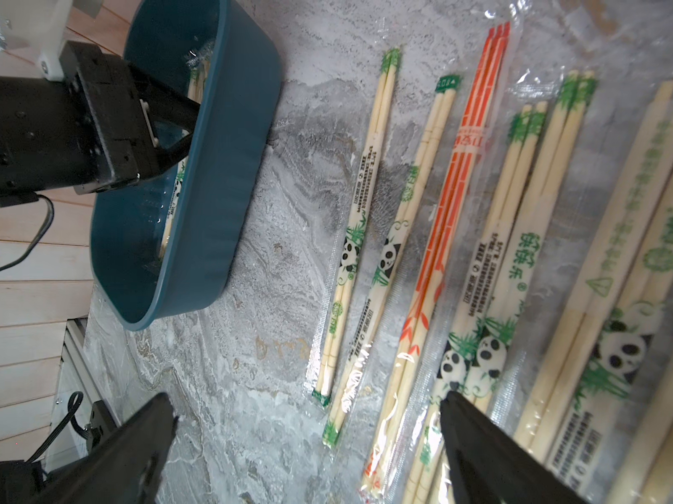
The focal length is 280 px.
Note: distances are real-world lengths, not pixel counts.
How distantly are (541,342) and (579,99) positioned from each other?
93 mm

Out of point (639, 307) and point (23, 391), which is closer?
point (639, 307)

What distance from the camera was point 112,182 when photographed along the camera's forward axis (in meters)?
0.148

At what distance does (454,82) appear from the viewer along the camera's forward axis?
0.476ft

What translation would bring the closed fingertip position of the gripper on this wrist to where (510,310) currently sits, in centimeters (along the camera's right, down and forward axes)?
(8.2, -2.6, 3.3)

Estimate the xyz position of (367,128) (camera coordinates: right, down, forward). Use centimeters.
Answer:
(1.8, -7.1, 17.4)

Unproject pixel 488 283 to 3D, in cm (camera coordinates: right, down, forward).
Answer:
(6.7, 1.3, 13.4)

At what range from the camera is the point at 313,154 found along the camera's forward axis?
19.5 cm

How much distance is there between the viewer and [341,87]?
186mm

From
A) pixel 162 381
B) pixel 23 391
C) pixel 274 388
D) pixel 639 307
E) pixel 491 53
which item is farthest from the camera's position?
pixel 23 391

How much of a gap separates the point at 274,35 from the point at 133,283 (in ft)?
0.785

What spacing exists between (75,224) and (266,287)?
47.9 cm

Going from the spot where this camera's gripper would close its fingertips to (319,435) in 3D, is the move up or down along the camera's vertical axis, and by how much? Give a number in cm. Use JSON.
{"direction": "down", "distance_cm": 6.0}

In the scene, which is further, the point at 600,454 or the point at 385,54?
the point at 385,54

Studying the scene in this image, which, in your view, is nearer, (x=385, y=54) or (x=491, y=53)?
(x=491, y=53)

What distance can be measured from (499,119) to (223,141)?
0.155 m

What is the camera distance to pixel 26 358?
0.451 metres

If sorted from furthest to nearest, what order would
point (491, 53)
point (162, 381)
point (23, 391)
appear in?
point (23, 391)
point (162, 381)
point (491, 53)

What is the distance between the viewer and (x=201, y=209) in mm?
181

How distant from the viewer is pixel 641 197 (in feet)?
0.363

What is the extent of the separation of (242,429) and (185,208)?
166mm

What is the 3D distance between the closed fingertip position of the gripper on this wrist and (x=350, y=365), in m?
0.076

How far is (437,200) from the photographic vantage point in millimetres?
152

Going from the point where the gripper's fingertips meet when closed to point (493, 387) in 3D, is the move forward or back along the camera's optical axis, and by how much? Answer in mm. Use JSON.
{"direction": "forward", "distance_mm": 36}

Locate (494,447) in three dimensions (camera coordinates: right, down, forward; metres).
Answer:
(0.041, 0.048, 0.079)

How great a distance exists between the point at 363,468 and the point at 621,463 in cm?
10.9

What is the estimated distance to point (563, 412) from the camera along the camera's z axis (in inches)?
4.72
